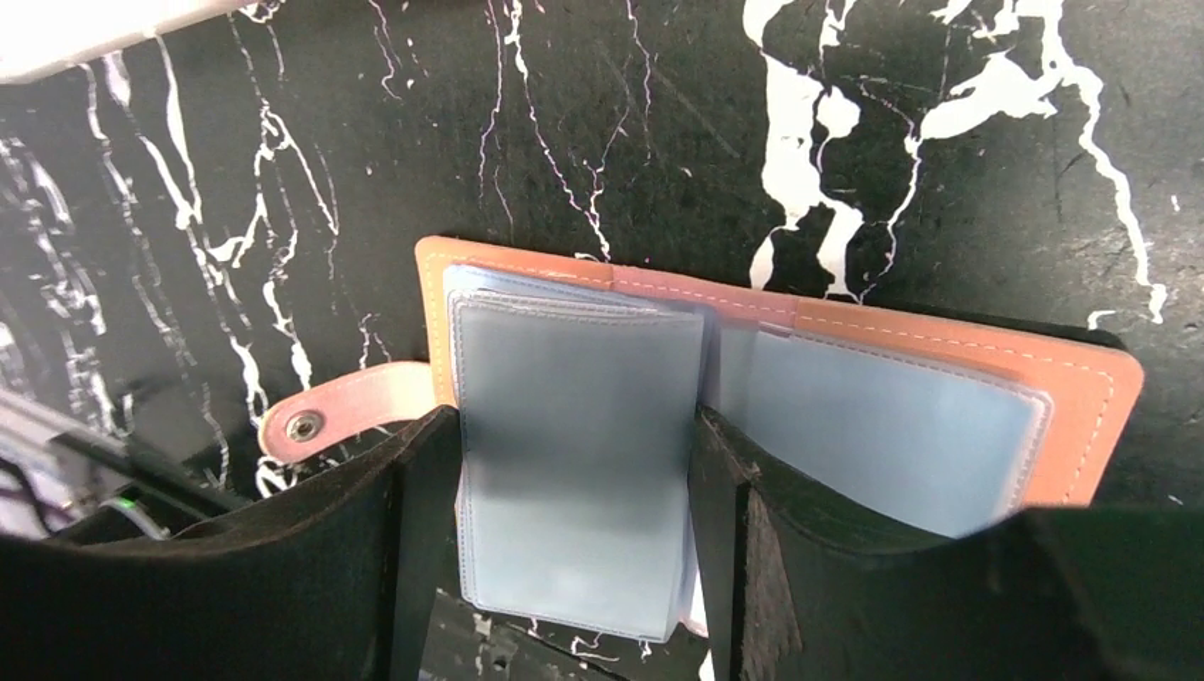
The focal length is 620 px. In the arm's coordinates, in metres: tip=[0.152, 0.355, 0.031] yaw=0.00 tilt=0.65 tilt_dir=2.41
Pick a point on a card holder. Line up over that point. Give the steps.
Card holder: at (574, 372)
Going straight down, the gripper lands at: (570, 419)
Error right in the picture ≈ 0.003 m
Error up in the picture ≈ 0.015 m
Picture right, in the arm's axes = (cos(yaw), sin(yaw)) = (cos(0.00), sin(0.00)) = (1.000, 0.000)
Picture up, in the arm's axes = (-sin(yaw), cos(yaw)) = (0.000, 1.000)
Move = error right × picture right + error up × picture up = 0.003 × (1.000, 0.000) + 0.015 × (0.000, 1.000) = (0.003, 0.015) m
New position = tip + move = (0.152, 0.355) + (0.003, 0.015) = (0.155, 0.370) m
Length of the move = √(0.003² + 0.015²) = 0.015 m
Lined up already (within 0.02 m)? 0.015 < 0.02, so yes
